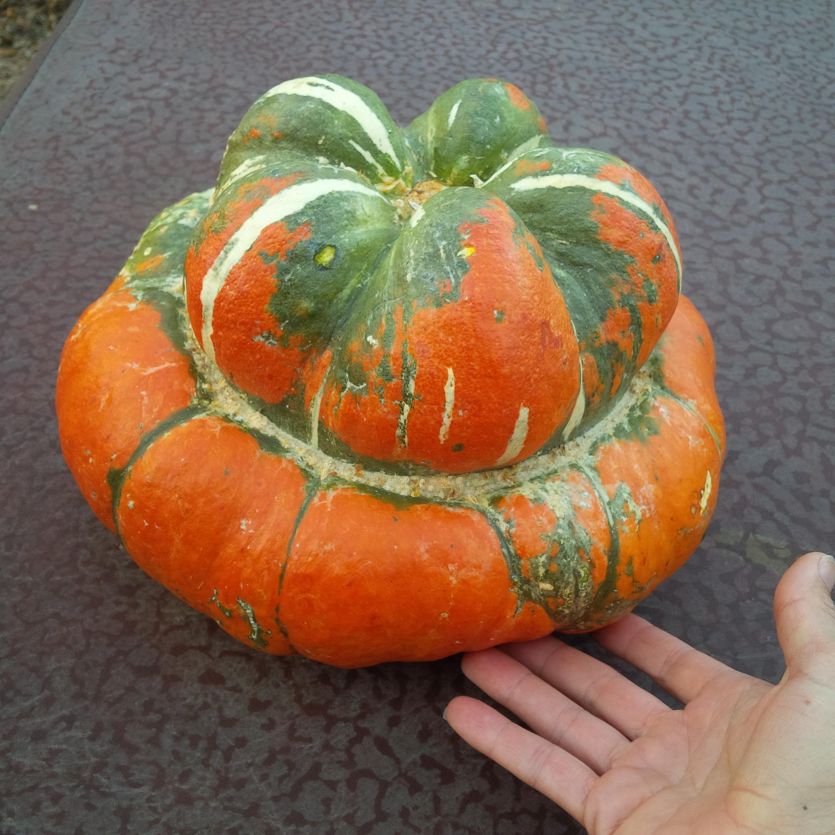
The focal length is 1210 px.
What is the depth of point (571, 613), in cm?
47.6
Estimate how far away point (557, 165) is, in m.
0.47
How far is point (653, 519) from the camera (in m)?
0.48
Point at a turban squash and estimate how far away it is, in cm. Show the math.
Pixel: (397, 381)
Opposite edges: (57, 391), (713, 371)
Size in the image = sqrt((713 - 57)**2 + (391 - 371)**2) = 656 px
Real size ~ 25.0 cm
Distance = focal length * real size / size in the image = 1210 * 25.0 / 656 = 46.1 cm
